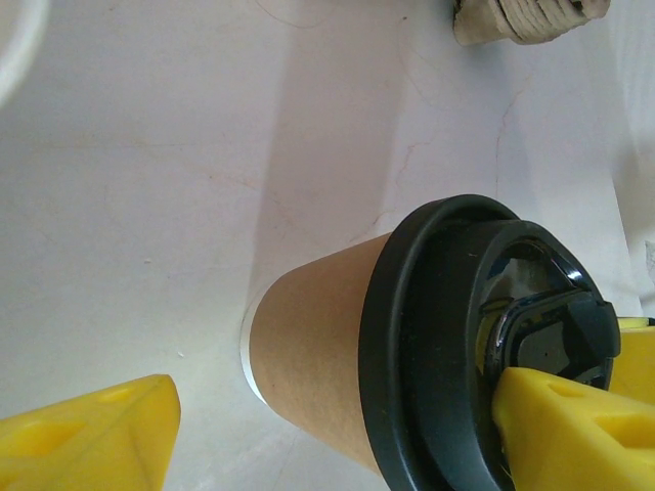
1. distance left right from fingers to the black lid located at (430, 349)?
Right by 2.0 centimeters
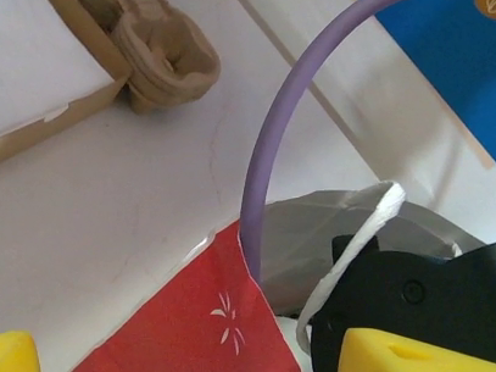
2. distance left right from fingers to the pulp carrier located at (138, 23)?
Left by 4.9 centimeters
